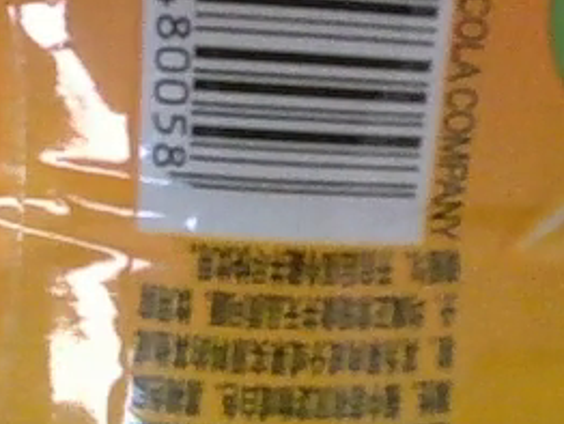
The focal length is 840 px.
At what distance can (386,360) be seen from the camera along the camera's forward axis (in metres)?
0.058

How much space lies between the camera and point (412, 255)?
0.188ft

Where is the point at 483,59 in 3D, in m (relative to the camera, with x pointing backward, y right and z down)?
(-0.056, 0.013, -0.010)

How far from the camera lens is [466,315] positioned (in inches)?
2.32

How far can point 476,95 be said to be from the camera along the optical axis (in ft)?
0.185

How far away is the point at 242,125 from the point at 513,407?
0.028 metres

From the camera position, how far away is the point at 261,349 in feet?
0.185

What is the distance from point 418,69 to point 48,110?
2.4 cm

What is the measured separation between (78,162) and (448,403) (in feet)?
0.097

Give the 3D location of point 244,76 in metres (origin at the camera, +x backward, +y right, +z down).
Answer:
(-0.053, -0.002, -0.009)

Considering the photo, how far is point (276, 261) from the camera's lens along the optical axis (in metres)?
0.056

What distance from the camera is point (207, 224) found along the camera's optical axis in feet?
0.181

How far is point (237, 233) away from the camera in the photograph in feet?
0.182

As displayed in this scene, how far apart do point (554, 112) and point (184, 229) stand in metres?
0.027

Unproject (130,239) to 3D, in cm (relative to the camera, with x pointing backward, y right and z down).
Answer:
(-5.6, -1.0, 0.2)

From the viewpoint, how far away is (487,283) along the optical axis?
0.194 ft
